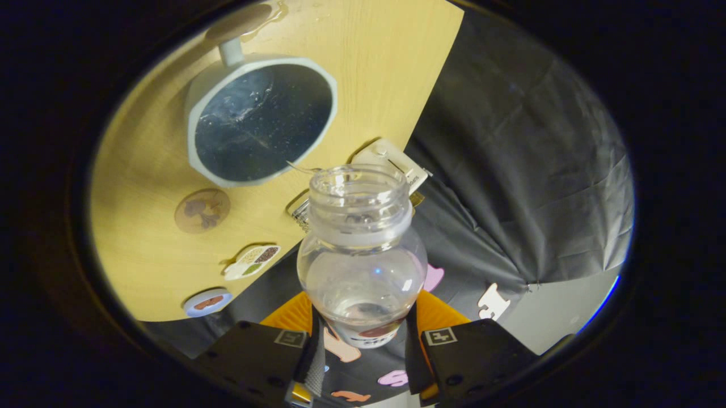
Find the depth of the point at (315, 170).
A: 0.35 m B: 0.16 m
A
Checking: how far is the point at (308, 114) from the point at (382, 284)?
A: 0.04 m B: 0.13 m C: 0.07 m D: 0.22 m
B
Could you estimate how far the point at (445, 331) is from the camera?
A: 0.34 m B: 0.07 m C: 0.20 m D: 0.11 m
B
